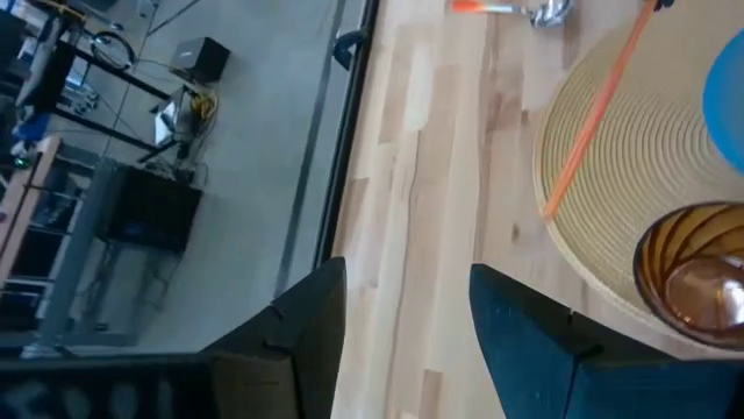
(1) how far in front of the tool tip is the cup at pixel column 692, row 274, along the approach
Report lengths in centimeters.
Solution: Roughly 17.9 cm
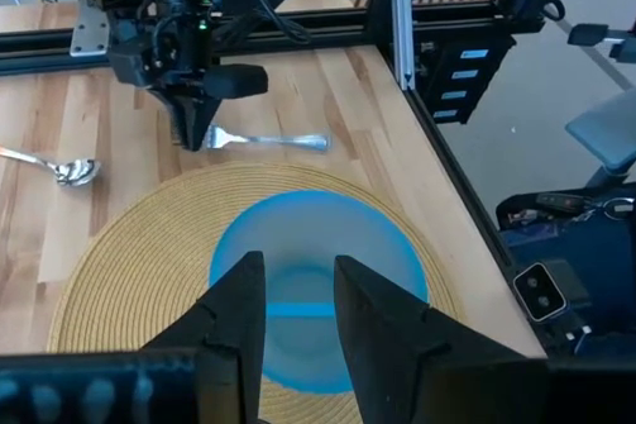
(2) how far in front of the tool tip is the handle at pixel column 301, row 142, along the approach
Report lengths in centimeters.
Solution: Roughly 39.6 cm
